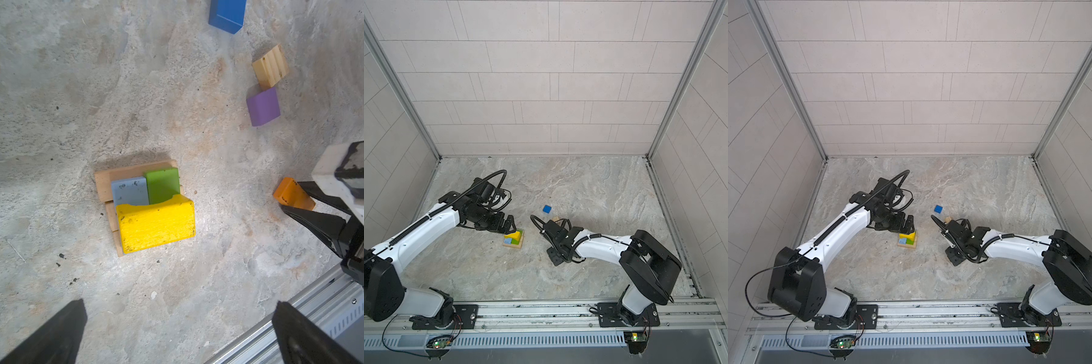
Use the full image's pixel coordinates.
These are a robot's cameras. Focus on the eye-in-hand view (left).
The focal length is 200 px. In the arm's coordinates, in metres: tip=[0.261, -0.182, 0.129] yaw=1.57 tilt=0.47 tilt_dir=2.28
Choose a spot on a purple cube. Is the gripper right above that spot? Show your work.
Purple cube: pixel (262, 106)
Spot straight below the gripper: (147, 253)
Offset right in the picture ≈ 0.139 m
Offset up in the picture ≈ 0.117 m
Picture right, in the arm's axes = (cos(yaw), sin(yaw)) = (cos(1.57), sin(1.57)) = (0.001, 1.000)
Picture up, in the arm's axes = (-sin(yaw), cos(yaw)) = (-1.000, 0.001)
Move = offset right × picture right + offset up × picture up = 0.139 × (0.001, 1.000) + 0.117 × (-1.000, 0.001) = (-0.117, 0.139) m
New position = tip + move = (0.261, -0.182) + (-0.117, 0.139) = (0.144, -0.043) m
Length of the move = √((-0.117)² + 0.139²) = 0.182 m
Lined up (within 0.02 m)? 0.182 ≥ 0.02, so no
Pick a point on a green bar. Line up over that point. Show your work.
Green bar: pixel (163, 187)
Spot straight below the gripper: (147, 253)
Offset right in the picture ≈ 0.022 m
Offset up in the picture ≈ 0.042 m
Picture right, in the arm's axes = (cos(yaw), sin(yaw)) = (cos(1.57), sin(1.57)) = (0.001, 1.000)
Picture up, in the arm's axes = (-sin(yaw), cos(yaw)) = (-1.000, 0.001)
Move = offset right × picture right + offset up × picture up = 0.022 × (0.001, 1.000) + 0.042 × (-1.000, 0.001) = (-0.042, 0.022) m
New position = tip + move = (0.261, -0.182) + (-0.042, 0.022) = (0.219, -0.160) m
Length of the move = √((-0.042)² + 0.022²) = 0.047 m
Lined up already (within 0.02 m)? 0.047 ≥ 0.02, so no
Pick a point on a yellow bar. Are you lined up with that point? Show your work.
Yellow bar: pixel (156, 224)
Spot straight below the gripper: (147, 253)
Offset right in the picture ≈ 0.007 m
Offset up in the picture ≈ 0.021 m
Picture right, in the arm's axes = (cos(yaw), sin(yaw)) = (cos(1.57), sin(1.57)) = (0.001, 1.000)
Picture up, in the arm's axes = (-sin(yaw), cos(yaw)) = (-1.000, 0.001)
Move = offset right × picture right + offset up × picture up = 0.007 × (0.001, 1.000) + 0.021 × (-1.000, 0.001) = (-0.021, 0.007) m
New position = tip + move = (0.261, -0.182) + (-0.021, 0.007) = (0.240, -0.175) m
Length of the move = √((-0.021)² + 0.007²) = 0.022 m
Lined up (within 0.02 m)? 0.022 ≥ 0.02, so no
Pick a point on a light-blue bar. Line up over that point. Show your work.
Light-blue bar: pixel (130, 192)
Spot straight below the gripper: (147, 253)
Offset right in the picture ≈ -0.007 m
Offset up in the picture ≈ 0.039 m
Picture right, in the arm's axes = (cos(yaw), sin(yaw)) = (cos(1.57), sin(1.57)) = (0.001, 1.000)
Picture up, in the arm's axes = (-sin(yaw), cos(yaw)) = (-1.000, 0.001)
Move = offset right × picture right + offset up × picture up = -0.007 × (0.001, 1.000) + 0.039 × (-1.000, 0.001) = (-0.039, -0.007) m
New position = tip + move = (0.261, -0.182) + (-0.039, -0.007) = (0.222, -0.189) m
Length of the move = √((-0.039)² + (-0.007)²) = 0.040 m
Lined up already (within 0.02 m)? 0.040 ≥ 0.02, so no
